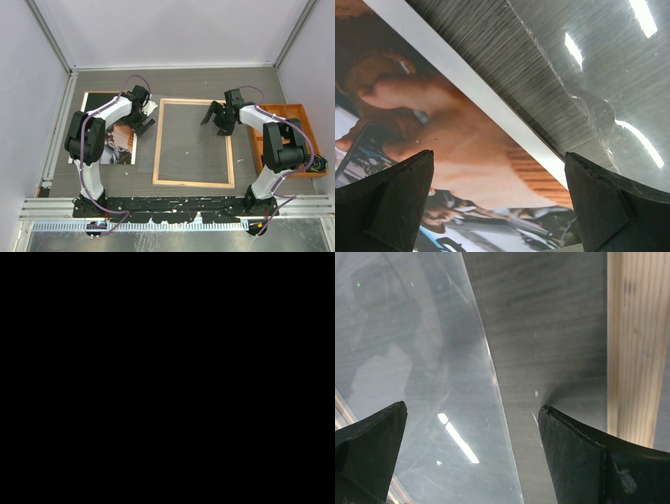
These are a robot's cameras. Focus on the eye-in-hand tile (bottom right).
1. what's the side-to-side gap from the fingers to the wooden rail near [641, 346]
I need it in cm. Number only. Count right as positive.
8.1
